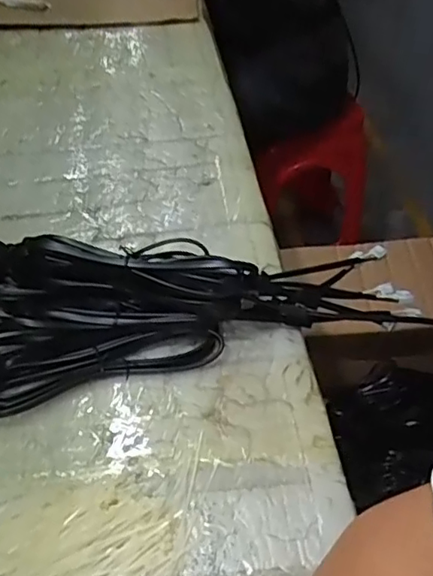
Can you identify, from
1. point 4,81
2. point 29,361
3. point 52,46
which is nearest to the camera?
point 29,361

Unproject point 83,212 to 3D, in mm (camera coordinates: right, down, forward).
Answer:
(-136, -76, 613)

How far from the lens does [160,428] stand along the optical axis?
419 mm

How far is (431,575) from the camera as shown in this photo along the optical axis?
0.916 feet

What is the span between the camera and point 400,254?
0.906 meters

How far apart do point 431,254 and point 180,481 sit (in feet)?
2.139

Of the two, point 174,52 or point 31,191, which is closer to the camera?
point 31,191

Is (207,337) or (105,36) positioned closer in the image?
(207,337)

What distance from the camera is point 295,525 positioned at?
1.200 ft

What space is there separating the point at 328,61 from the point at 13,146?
759mm

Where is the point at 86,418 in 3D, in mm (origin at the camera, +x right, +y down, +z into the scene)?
(-94, 95, 425)

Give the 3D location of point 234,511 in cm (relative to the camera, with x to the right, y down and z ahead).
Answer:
(1.1, 14.4, 37.3)

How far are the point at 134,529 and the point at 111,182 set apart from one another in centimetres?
39.4

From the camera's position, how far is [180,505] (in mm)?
373

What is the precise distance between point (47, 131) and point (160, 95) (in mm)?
156

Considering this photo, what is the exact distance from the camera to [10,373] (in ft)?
1.448

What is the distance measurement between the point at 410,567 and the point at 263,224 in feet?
1.219

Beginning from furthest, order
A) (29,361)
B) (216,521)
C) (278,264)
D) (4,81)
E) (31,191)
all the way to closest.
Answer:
(4,81), (31,191), (278,264), (29,361), (216,521)

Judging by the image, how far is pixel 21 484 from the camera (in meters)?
0.385

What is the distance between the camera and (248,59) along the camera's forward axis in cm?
119.1

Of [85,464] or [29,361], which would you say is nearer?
[85,464]

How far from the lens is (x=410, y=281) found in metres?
0.883

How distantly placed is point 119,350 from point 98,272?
6.2 centimetres
